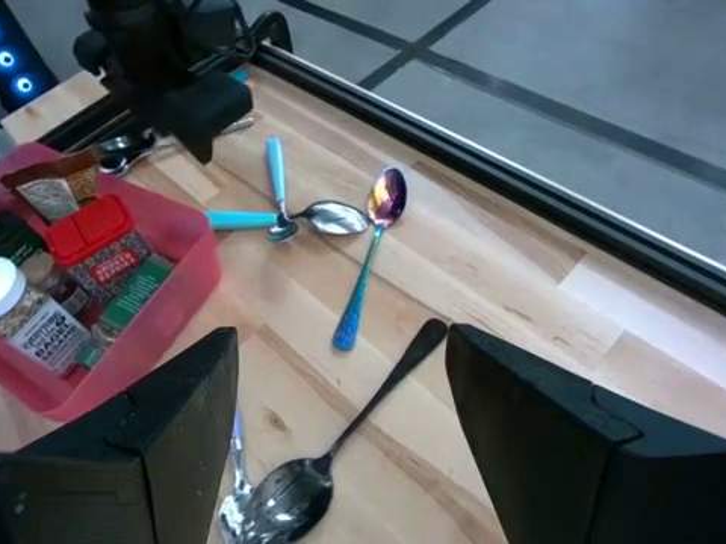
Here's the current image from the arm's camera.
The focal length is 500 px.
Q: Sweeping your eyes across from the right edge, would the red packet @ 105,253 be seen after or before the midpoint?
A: after
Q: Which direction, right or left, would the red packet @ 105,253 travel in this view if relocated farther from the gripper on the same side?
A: left
